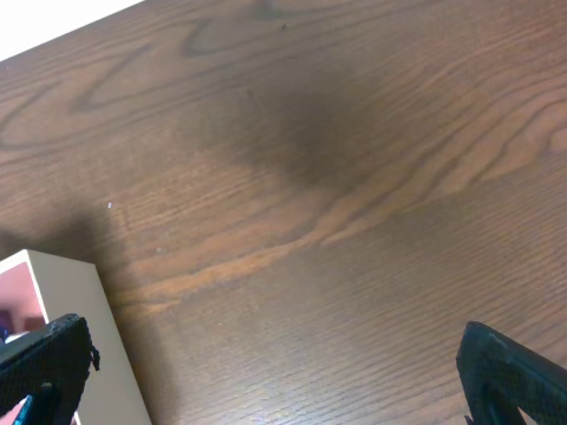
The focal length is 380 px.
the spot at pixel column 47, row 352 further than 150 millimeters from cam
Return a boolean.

false

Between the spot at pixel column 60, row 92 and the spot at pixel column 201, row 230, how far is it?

240 millimeters

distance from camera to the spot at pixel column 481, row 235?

339 millimeters

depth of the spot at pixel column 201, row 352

335 millimeters

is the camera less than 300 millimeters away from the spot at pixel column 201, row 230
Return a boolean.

false

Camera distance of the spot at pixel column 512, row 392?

76 millimeters

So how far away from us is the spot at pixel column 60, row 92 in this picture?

423 millimeters

